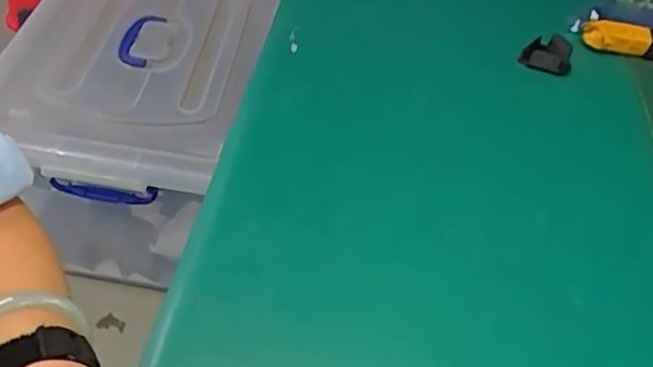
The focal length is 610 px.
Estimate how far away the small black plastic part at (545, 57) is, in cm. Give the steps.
Endpoints: (518, 56), (571, 56)
Physical size ≈ 4.4 cm
Size in pixels = 571 - 518 = 53 px
Distance from the camera = focal length · physical size / size in pixels = 610 · 4.4 / 53 = 50.6 cm
